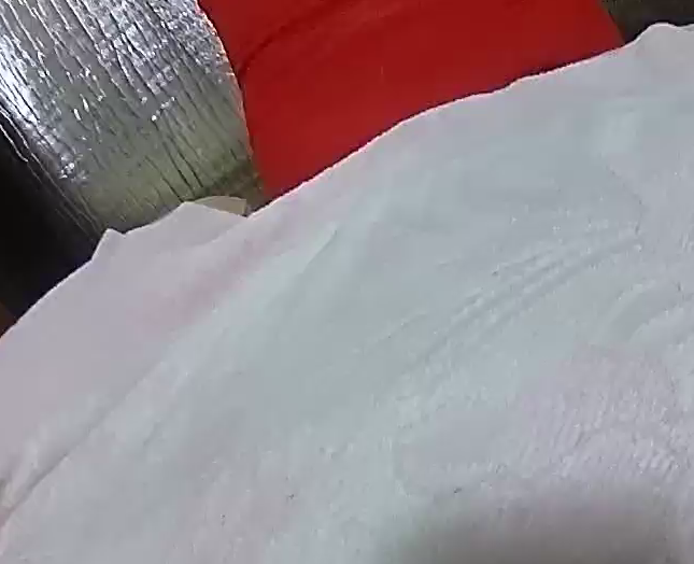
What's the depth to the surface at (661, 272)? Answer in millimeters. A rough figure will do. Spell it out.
two hundred twenty-seven millimetres
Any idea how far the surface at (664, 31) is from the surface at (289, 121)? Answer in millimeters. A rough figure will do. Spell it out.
three hundred ninety-two millimetres
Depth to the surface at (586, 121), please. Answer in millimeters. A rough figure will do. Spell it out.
three hundred eighty-nine millimetres
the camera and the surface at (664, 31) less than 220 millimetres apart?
no
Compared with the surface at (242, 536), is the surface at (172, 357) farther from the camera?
yes
